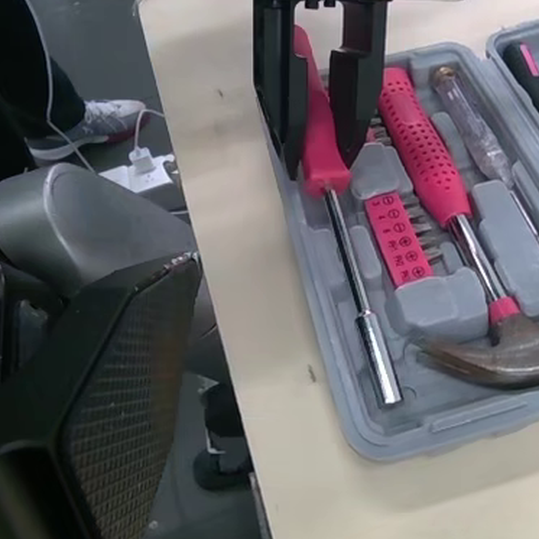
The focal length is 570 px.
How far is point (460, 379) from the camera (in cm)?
21.3
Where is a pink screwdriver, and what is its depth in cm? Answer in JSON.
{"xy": [416, 140], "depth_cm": 27.4}
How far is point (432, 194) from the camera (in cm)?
25.5
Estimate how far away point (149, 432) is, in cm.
7.7
